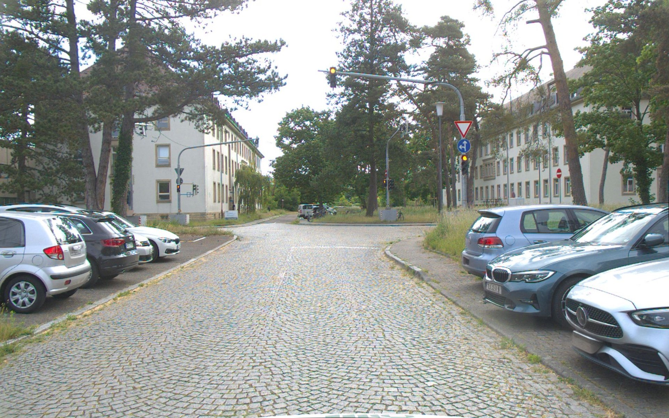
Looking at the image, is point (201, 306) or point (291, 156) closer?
point (201, 306)

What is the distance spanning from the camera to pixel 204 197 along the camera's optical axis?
5721cm

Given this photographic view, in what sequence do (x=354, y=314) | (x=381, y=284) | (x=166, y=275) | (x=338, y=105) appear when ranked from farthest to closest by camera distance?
(x=338, y=105), (x=166, y=275), (x=381, y=284), (x=354, y=314)

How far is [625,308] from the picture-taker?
4.74 meters

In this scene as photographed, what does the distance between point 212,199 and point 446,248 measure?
156 feet

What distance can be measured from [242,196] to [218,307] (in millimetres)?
68497

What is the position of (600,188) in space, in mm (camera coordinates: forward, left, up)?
(48951, -22708, 1372)

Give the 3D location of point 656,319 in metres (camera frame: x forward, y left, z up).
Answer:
(4.63, -2.61, -0.89)

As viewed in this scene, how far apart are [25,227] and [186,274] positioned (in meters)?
5.74

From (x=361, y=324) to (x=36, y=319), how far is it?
5002mm

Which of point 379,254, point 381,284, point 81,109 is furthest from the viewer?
point 81,109

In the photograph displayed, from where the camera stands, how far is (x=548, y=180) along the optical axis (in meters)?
69.5

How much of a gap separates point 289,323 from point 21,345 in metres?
3.31

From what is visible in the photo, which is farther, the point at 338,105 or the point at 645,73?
the point at 338,105

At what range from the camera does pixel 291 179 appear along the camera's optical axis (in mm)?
65794

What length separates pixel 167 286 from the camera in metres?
11.9

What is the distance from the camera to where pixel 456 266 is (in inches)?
520

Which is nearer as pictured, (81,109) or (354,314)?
(354,314)

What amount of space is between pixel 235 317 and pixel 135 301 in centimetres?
301

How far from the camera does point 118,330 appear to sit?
7518 millimetres

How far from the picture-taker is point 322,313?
8154 millimetres

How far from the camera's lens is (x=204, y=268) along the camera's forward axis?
50.1 ft

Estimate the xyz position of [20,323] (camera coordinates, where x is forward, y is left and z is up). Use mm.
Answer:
(8188, 4649, -1629)
